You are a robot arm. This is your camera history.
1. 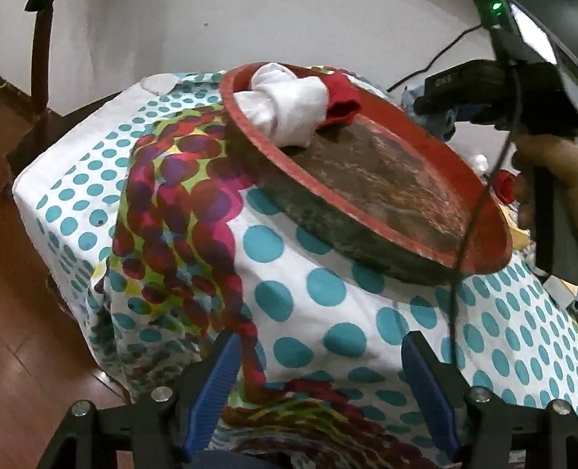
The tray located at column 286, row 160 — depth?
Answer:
16.3 cm
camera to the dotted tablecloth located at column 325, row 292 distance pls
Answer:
16.3 cm
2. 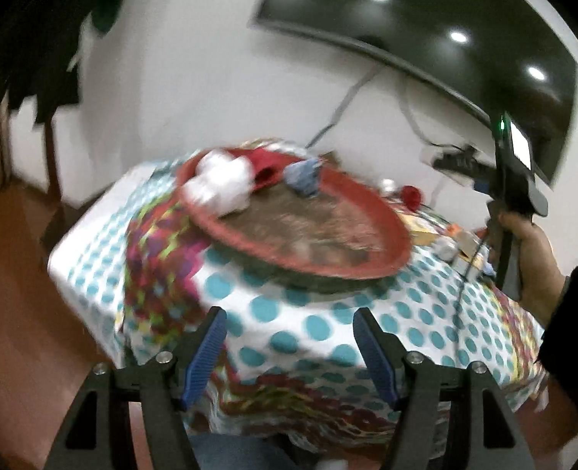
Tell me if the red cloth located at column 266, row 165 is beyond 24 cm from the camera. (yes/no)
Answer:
yes
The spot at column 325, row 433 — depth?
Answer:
30.9 cm
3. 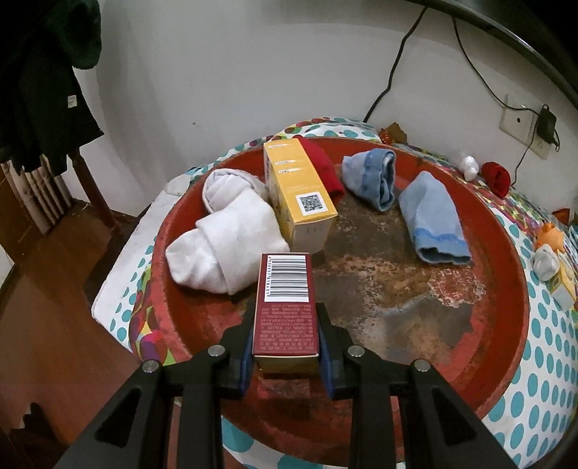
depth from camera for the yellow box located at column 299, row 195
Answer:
14.5 cm
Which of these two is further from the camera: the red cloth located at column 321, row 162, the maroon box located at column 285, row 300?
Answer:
the red cloth
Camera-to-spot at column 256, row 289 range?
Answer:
15.9 cm
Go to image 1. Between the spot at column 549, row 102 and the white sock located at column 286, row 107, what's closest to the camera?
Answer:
the spot at column 549, row 102
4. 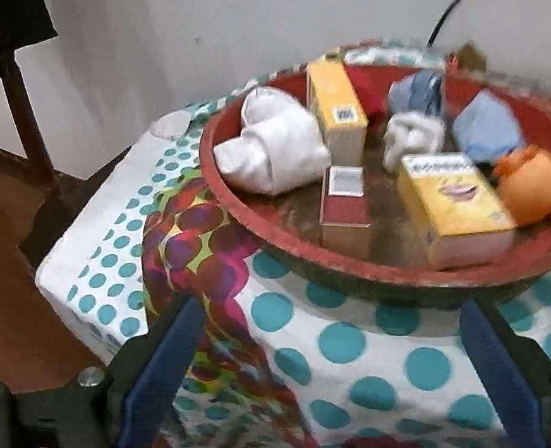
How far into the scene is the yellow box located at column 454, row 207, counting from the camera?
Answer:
21.8 cm
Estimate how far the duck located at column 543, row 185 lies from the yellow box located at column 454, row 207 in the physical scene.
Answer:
7.1 cm
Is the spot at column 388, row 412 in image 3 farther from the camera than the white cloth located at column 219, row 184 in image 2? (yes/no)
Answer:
no
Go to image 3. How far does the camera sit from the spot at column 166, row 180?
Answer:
73.6 cm
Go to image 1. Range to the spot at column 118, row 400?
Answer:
54.9 cm
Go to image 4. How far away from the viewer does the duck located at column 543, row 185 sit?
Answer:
21.5 cm
